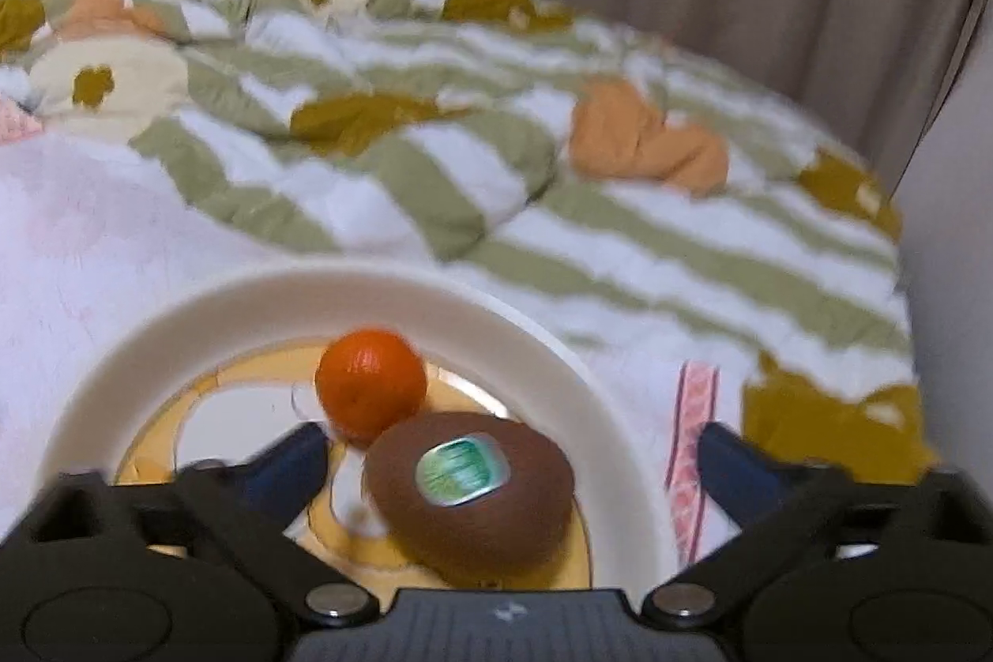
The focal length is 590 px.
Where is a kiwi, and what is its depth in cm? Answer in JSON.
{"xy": [471, 491], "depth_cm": 14.9}
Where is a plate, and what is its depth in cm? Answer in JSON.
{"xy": [106, 371], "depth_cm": 16.2}
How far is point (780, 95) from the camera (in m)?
1.145
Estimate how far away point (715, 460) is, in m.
0.120
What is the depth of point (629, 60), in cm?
89.8
